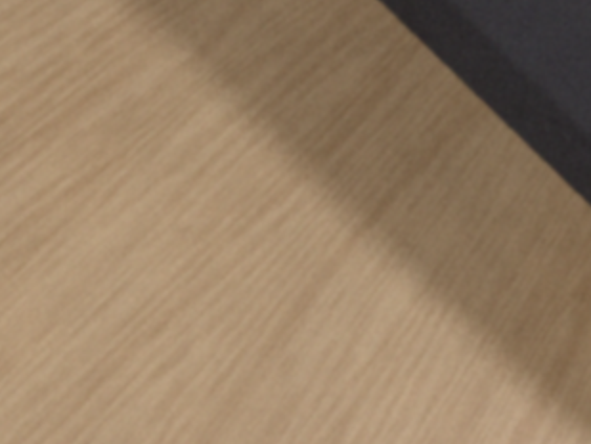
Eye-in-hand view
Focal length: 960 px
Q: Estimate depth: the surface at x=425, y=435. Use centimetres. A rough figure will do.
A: About 40 centimetres.
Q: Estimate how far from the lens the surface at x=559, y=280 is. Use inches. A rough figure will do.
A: 19 inches from the camera.
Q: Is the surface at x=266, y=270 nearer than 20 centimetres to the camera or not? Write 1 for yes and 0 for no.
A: 0
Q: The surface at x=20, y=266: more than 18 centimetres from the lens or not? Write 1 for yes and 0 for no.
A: 1
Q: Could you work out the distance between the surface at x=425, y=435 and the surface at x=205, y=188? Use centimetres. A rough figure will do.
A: It's about 14 centimetres.
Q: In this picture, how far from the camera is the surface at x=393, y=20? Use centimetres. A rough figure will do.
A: Roughly 50 centimetres.
